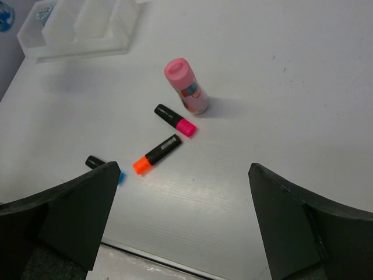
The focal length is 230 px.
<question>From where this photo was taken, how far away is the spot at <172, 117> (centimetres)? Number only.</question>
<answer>45.4</answer>
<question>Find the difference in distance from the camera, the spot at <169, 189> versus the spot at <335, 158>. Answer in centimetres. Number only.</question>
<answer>7.2</answer>
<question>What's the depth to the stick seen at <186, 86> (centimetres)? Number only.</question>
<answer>36.8</answer>
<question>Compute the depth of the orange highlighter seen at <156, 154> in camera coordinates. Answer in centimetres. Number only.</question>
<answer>43.5</answer>
